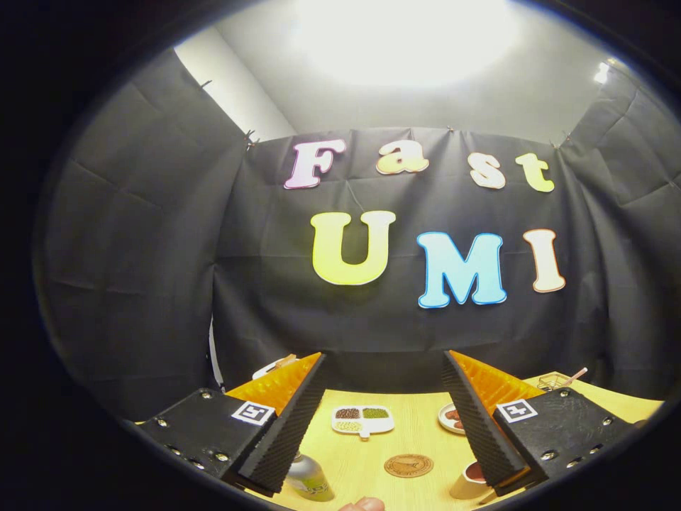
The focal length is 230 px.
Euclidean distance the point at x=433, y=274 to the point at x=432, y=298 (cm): 9.8
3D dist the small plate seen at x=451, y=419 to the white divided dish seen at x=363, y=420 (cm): 22.8
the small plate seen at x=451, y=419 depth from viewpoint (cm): 39.1
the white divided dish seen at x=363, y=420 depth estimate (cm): 45.5
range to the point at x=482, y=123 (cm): 158.8
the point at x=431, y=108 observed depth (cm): 165.6
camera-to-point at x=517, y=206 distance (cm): 76.7
